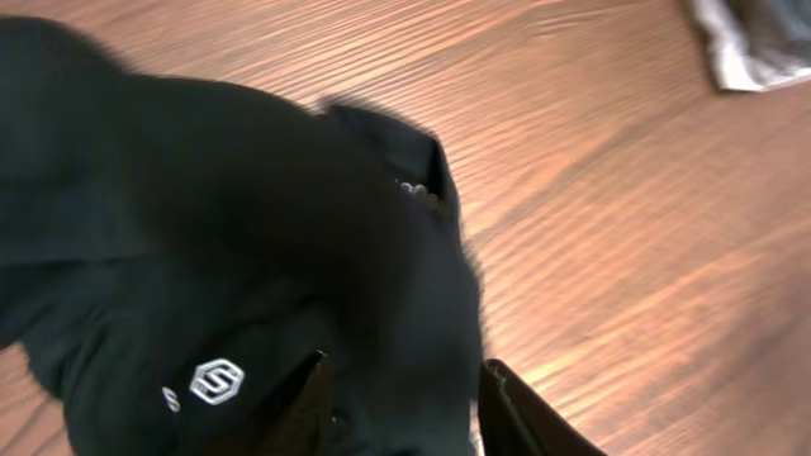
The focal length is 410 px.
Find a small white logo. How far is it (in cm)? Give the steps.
Location: (218, 379)
Edge pixels: (195, 370), (238, 392)
Span in pixels = sqrt((238 - 195)**2 + (392 - 370)**2) = 48 px
Physical span ~ 2.5 cm
Distance from the camera = focal length * physical span / span in pixels = 410 * 2.5 / 48 = 21.4 cm
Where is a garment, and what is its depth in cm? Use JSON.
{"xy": [223, 248], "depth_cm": 22.7}
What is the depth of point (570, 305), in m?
0.281
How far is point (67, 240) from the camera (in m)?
0.207
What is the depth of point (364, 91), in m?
0.258
